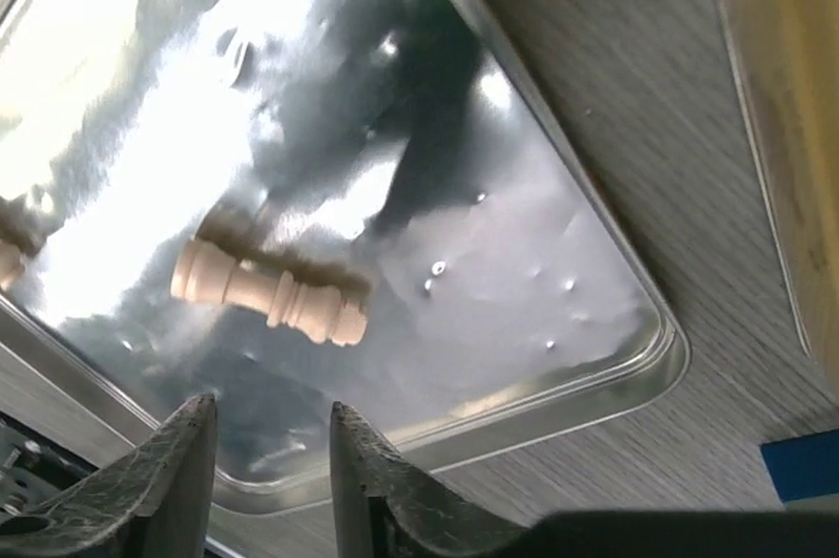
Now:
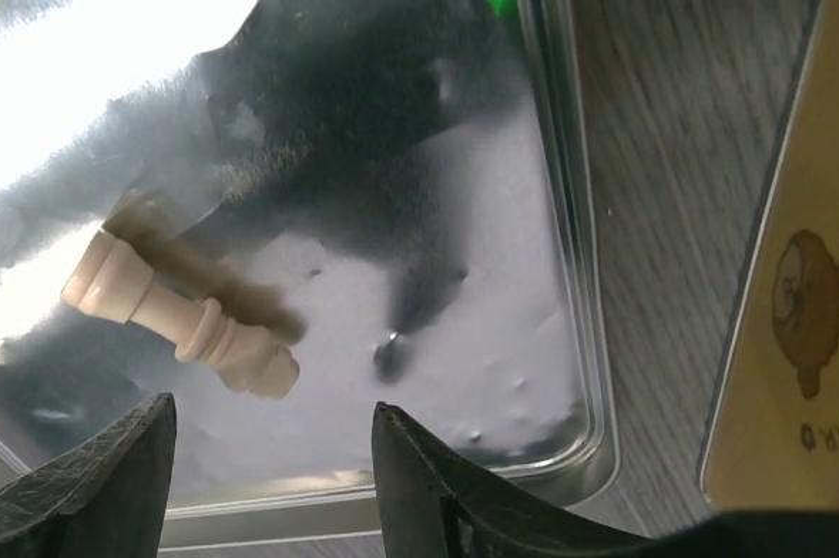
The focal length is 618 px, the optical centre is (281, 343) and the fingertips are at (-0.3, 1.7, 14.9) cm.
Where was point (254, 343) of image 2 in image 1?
[324, 300]
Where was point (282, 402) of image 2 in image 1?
[362, 347]
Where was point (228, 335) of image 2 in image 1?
[301, 298]
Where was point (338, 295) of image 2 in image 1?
[382, 245]
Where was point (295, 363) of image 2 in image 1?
[361, 310]
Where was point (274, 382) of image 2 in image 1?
[348, 330]
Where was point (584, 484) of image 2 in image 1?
[666, 379]
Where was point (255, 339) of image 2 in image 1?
[325, 297]
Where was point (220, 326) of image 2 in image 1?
[293, 292]
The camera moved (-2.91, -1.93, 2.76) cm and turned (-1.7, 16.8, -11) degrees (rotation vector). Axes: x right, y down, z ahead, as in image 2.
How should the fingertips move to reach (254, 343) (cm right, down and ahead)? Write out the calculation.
Match in image 1: (324, 300)
Lens distortion: small
With the camera's turn undone = (324, 300) rotated by (1.7, -16.8, 11) degrees = (151, 272)
Parallax in x = 151 - 254 = -103 px
Pixels from centre = 151 - 281 = -130 px
Depth = (focal length · move right - pixels from centre · move ahead) / parallax = (618 · (-2.91) - (-130) · 2.76) / (-103) = (-1798.38 - (-358.8)) / (-103) = -1439.58 / (-103) = 14.0 cm
Right of the camera = (x - centre x) · depth / focal length = (254 - 281) · 14.0 / 618 = -0.6 cm
Down from the camera = (y - centre y) · depth / focal length = (343 - 343) · 14.0 / 618 = 0.0 cm
From the fingertips = (right, down, depth) - fingertips = (-0.6, 0.0, 14.0) - (-0.3, 1.7, 14.9) = (-0.3, -1.7, -0.9) cm
Between the fingers? maybe
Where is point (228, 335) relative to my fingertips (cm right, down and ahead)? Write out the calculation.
Match in image 1: (301, 298)
Lens distortion: small
With the camera's turn undone = (301, 298) rotated by (1.7, -16.8, 11) degrees = (128, 265)
Parallax in x = 128 - 228 = -100 px
Pixels from centre = 128 - 281 = -153 px
Depth = (focal length · move right - pixels from centre · move ahead) / parallax = (618 · (-2.91) - (-153) · 2.76) / (-100) = (-1798.38 - (-422.28)) / (-100) = -1376.1 / (-100) = 13.8 cm
Right of the camera = (x - centre x) · depth / focal length = (228 - 281) · 13.8 / 618 = -1.2 cm
Down from the camera = (y - centre y) · depth / focal length = (335 - 343) · 13.8 / 618 = -0.2 cm
From the fingertips = (right, down, depth) - fingertips = (-1.2, -0.2, 13.8) - (-0.3, 1.7, 14.9) = (-0.9, -1.9, -1.1) cm
Between the fingers? no
